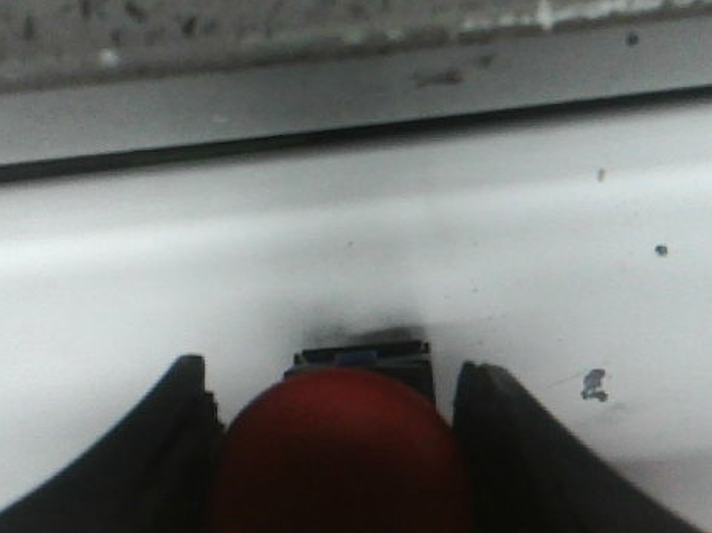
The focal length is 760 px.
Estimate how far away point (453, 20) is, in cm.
9.0
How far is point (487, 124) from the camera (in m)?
0.186
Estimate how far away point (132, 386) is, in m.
0.181
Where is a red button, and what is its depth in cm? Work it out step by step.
Position in the image: (342, 502)
Edge pixels: (211, 494), (467, 494)
Size in the image = 467 - 211 = 256 px
Real size ≈ 3.5 cm
Distance = focal length * real size / size in the image = 760 * 3.5 / 256 = 10.4 cm
